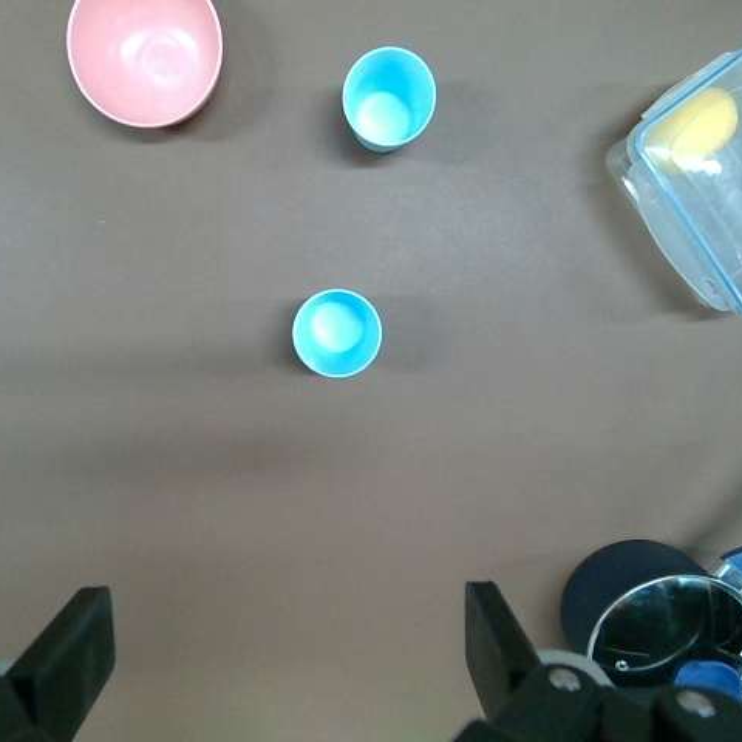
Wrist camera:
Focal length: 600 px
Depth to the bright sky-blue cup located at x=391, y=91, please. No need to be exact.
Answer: approx. 0.54 m
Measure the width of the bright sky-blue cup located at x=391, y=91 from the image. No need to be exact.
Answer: approx. 0.08 m
